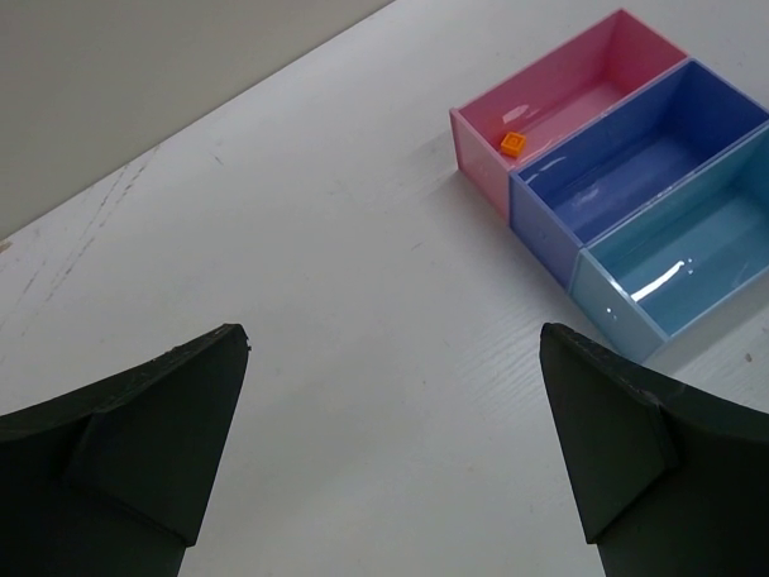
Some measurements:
With 12 o'clock as straight ahead, which is closer to the direction of the light blue bin at (696, 247) for a viewer in front of the camera looking back at it: 3 o'clock or 9 o'clock?
[1] 3 o'clock
[2] 9 o'clock
Answer:
2
Is the horizontal gap from the pink bin at (574, 84) to the right edge bigger than half the image width?
[1] yes
[2] no
Answer:
2
